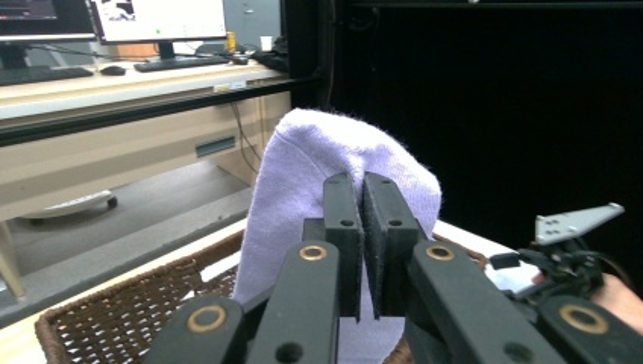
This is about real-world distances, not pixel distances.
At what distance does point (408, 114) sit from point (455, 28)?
39.8cm

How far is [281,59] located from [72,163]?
3.388ft

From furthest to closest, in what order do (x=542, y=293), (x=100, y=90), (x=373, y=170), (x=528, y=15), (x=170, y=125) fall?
(x=170, y=125), (x=100, y=90), (x=528, y=15), (x=542, y=293), (x=373, y=170)

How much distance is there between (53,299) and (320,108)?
1.42 m

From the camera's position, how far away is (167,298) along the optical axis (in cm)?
38.8

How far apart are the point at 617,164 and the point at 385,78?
914 millimetres

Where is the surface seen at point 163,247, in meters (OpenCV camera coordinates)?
(-0.769, 0.318, 1.587)

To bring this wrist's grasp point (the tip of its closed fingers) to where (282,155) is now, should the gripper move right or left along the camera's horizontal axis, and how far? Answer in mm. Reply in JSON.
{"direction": "left", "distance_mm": 23}

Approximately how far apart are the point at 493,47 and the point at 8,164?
1.77 meters

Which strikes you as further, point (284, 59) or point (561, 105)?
point (284, 59)

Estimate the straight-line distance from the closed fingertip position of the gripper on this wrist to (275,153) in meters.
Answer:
0.03

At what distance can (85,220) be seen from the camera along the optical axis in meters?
1.79

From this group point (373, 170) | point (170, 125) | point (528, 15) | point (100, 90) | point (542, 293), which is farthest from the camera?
point (170, 125)

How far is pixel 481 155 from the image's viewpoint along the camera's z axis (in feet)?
4.27

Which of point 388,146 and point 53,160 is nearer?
point 388,146

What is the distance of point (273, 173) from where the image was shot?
0.12 meters

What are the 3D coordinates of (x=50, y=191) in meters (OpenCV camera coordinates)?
(-1.061, 0.037, 1.277)

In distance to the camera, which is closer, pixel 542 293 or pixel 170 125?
pixel 542 293

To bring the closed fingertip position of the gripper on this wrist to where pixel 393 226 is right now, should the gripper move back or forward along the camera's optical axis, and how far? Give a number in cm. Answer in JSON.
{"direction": "back", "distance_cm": 3.6}

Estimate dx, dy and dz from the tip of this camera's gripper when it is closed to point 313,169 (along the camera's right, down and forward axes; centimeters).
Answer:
(-1.3, -1.2, 0.2)

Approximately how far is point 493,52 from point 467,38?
109 millimetres

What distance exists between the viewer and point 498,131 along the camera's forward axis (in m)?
1.22

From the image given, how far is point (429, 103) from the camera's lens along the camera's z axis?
4.593 feet

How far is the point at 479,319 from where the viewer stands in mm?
52

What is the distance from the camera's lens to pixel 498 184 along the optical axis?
1.29 meters

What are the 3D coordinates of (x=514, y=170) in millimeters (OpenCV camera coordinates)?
(721, -44, 1223)

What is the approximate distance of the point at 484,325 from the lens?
0.05 m
